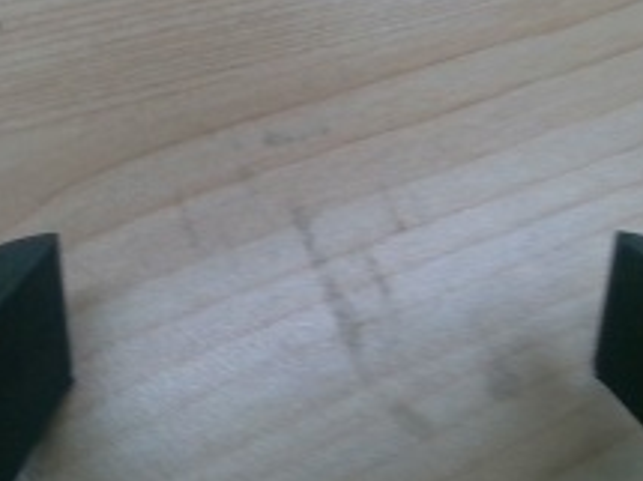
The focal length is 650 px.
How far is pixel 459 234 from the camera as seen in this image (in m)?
0.132

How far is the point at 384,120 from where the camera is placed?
0.139m

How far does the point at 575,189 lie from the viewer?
0.140m

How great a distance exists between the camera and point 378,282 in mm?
125

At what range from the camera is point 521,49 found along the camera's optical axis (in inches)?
6.00

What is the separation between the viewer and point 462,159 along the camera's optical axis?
0.138 m

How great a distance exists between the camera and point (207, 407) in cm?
11.1

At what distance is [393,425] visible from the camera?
0.115m

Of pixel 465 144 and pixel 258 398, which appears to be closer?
pixel 258 398

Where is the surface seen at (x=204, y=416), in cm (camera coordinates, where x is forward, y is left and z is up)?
(11.1, 2.0, -3.0)

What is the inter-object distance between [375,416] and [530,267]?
0.143 ft

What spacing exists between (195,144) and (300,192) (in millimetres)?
23

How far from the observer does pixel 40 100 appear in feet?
0.422

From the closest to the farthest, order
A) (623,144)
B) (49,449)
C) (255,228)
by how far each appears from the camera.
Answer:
(49,449)
(255,228)
(623,144)

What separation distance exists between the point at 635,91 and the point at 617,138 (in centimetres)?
1.5

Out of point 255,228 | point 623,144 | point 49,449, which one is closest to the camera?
point 49,449

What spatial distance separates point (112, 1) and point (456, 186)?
0.281 feet

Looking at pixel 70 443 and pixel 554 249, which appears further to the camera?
pixel 554 249

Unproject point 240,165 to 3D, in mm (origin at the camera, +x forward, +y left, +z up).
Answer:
(130, 17, 15)

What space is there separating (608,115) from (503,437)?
77mm

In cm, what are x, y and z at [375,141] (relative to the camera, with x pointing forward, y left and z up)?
(13.7, -1.1, 2.1)

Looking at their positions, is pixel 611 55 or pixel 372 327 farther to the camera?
pixel 611 55

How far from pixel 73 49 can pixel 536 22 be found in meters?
0.106
